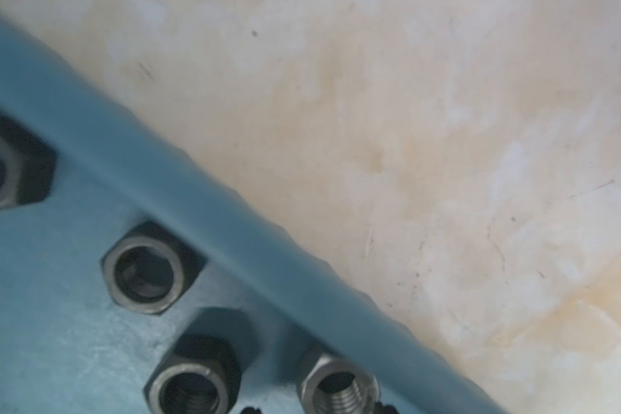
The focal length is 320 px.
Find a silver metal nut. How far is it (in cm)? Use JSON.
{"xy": [193, 386], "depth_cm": 10.1}
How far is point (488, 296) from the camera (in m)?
0.11
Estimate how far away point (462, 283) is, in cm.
11.0
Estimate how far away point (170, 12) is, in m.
0.08
